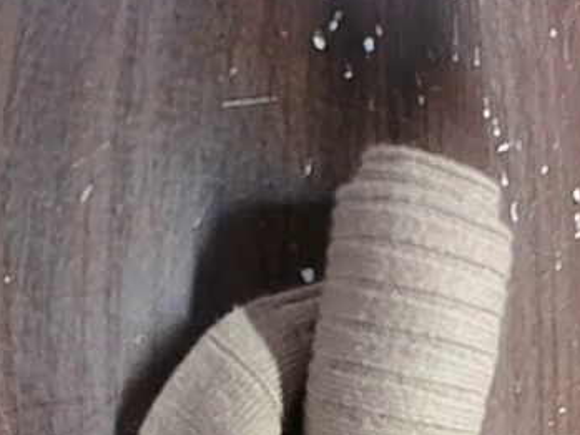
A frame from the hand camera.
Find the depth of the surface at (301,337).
Approx. 8.8 cm.
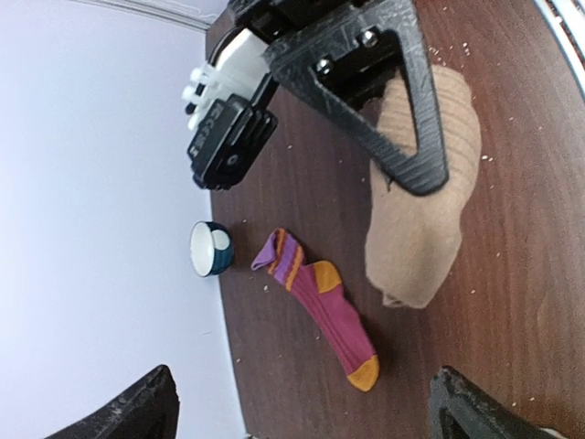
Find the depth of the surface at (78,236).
Approx. 51.4 cm.
